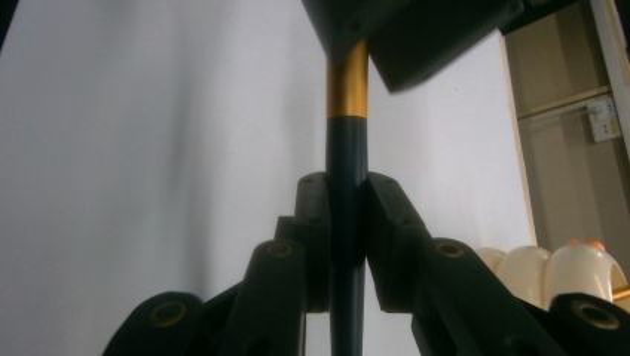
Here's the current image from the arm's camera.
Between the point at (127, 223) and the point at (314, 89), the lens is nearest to the point at (127, 223).
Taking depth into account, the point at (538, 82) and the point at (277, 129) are 69.8 inches apart.
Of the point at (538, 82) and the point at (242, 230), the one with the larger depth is the point at (538, 82).
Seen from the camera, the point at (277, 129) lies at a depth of 7.3 inches.
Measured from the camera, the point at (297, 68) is 8.1 inches away.
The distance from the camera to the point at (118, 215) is 4.9 inches.
